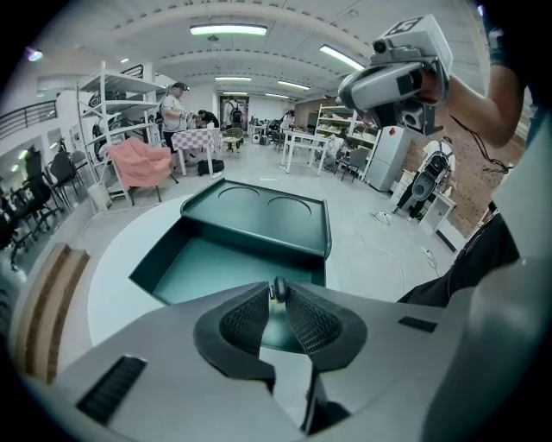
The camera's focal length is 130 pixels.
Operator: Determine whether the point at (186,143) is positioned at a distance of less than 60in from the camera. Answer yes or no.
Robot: No
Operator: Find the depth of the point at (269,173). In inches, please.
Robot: 123.4in
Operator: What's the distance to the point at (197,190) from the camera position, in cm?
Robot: 211.4cm
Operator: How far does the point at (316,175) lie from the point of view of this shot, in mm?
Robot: 3490mm
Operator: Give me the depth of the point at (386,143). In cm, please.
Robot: 275.3cm
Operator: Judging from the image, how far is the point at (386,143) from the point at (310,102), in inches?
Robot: 187.3in
